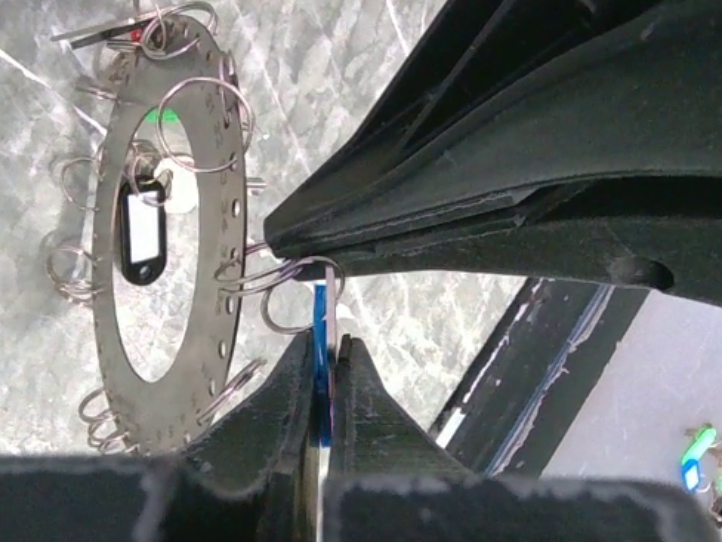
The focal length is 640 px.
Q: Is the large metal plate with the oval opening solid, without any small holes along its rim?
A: No, it has small holes along its rim.
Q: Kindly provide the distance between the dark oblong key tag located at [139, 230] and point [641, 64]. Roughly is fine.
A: 238 millimetres
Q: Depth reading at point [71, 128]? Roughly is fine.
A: 252 millimetres
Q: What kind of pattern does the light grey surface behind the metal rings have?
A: Mottled, marble-like with pale streaks
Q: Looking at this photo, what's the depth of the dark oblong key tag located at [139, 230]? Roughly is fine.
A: 272 millimetres
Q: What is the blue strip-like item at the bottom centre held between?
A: It is held between the two dark gripper jaws.
